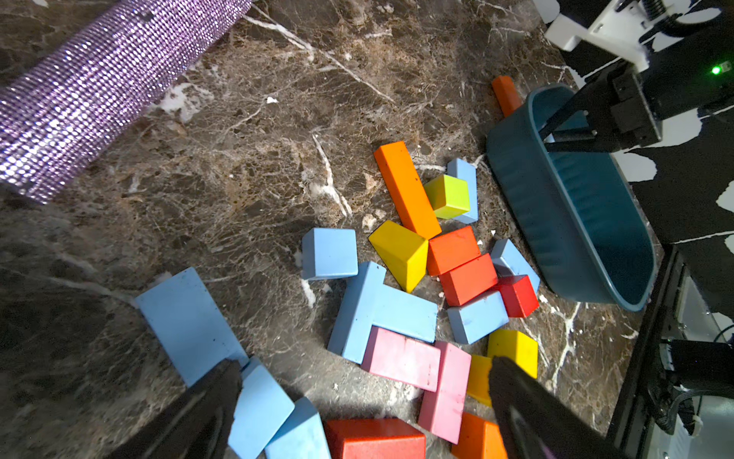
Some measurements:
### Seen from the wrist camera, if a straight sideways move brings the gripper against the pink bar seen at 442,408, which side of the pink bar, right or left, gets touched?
left

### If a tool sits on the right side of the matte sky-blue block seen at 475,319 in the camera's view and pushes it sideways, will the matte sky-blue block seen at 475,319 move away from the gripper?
no

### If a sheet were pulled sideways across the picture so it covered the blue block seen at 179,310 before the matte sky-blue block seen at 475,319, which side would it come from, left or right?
left

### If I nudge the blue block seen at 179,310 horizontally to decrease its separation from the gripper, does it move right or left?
right

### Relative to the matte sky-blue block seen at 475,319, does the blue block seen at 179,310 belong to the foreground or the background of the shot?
the foreground

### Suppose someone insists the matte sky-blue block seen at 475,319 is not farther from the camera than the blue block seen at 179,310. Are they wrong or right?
wrong

